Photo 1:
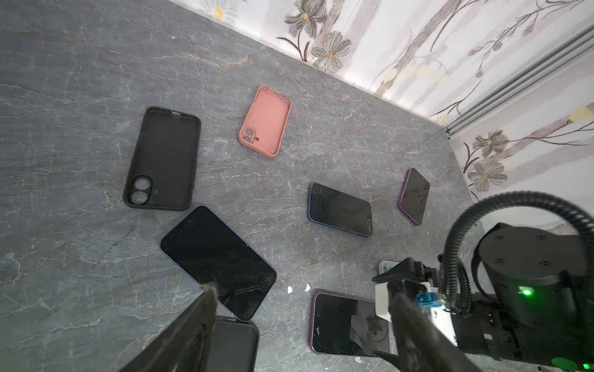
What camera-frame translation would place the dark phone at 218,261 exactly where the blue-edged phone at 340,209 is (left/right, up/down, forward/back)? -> right by 18.3 cm; up by 4.9 cm; forward by 12.3 cm
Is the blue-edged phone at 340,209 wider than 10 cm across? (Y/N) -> N
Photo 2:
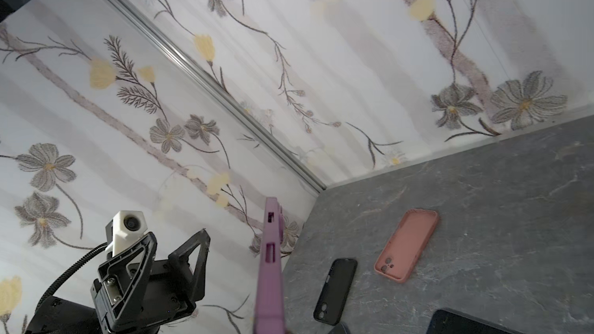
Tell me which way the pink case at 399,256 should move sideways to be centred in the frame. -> left
